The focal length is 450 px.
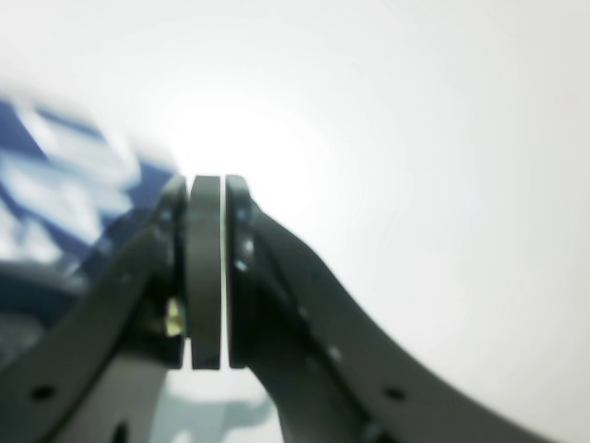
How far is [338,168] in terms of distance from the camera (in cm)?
21.8

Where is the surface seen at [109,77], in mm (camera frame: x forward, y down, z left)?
(177, -58, 75)

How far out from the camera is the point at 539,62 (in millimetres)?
268

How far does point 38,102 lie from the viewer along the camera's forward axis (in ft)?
0.55

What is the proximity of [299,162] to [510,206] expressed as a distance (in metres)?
0.12

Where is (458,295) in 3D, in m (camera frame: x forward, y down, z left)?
(0.245, 0.038, -0.084)

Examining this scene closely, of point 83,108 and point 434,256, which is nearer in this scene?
point 83,108

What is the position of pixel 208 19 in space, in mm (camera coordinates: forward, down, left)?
(193, -86, 37)

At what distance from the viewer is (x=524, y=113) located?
0.26 metres

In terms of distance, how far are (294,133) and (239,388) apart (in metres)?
0.12

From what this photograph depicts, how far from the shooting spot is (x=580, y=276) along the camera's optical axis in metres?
0.28

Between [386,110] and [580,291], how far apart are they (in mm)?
162

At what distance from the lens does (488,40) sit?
0.25 m

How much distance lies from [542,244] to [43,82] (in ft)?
0.86

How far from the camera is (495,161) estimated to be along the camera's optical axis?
0.835 feet

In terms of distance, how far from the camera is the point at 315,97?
0.701ft

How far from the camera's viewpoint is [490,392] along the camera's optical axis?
10.03 inches

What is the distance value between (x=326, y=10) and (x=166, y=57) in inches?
3.15

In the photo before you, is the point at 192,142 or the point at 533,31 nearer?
the point at 192,142

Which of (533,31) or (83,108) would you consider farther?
(533,31)

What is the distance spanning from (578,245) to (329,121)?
171mm
